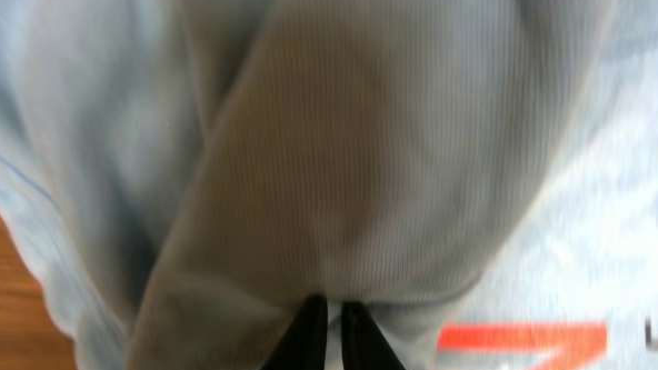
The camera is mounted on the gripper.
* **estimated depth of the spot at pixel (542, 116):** 3.2in
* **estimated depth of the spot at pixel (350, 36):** 3.1in
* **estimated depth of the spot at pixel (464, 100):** 3.3in
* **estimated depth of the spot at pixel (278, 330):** 4.1in
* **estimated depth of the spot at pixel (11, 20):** 3.3in
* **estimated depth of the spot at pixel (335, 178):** 3.5in
